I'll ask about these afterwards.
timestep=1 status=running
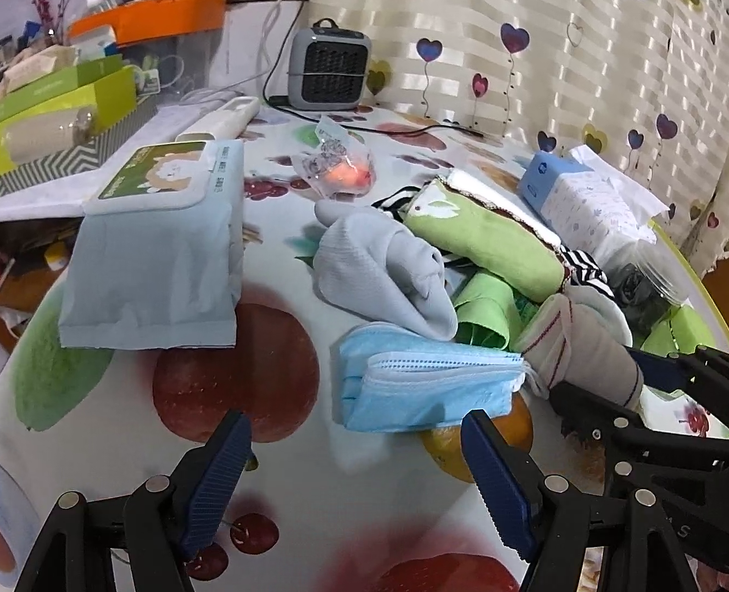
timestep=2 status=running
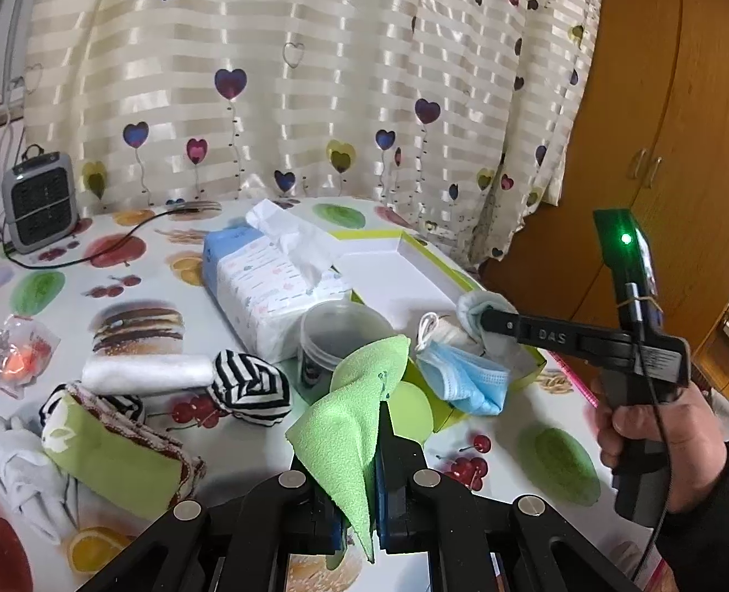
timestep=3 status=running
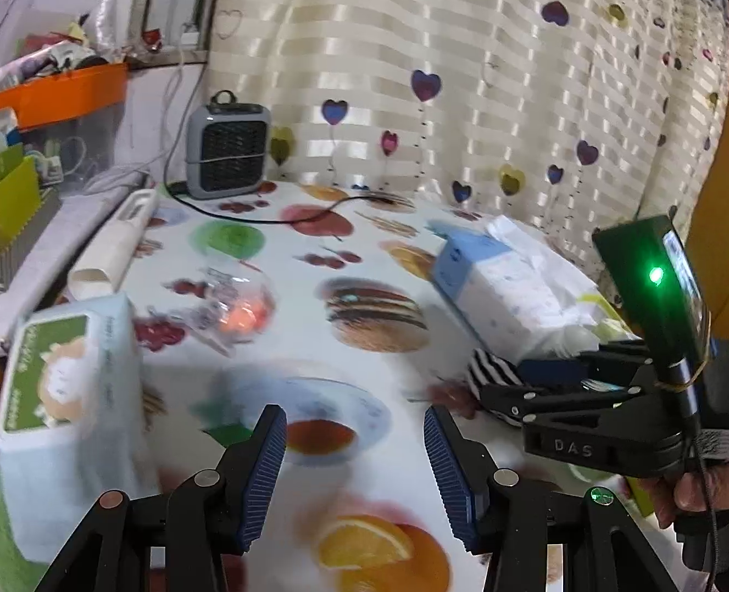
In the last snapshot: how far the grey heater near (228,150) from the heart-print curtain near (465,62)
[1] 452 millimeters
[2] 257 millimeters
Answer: [1]
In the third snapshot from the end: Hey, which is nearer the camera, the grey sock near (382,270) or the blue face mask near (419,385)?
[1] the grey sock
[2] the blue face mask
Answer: [2]
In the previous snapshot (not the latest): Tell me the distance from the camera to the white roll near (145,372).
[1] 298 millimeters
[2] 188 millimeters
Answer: [2]
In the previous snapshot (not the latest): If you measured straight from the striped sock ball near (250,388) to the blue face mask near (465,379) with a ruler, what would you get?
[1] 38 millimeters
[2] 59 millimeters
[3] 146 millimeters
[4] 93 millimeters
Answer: [3]
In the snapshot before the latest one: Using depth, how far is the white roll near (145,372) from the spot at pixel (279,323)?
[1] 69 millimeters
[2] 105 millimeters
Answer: [2]
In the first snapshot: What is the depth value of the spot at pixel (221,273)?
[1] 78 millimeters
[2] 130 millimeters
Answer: [2]
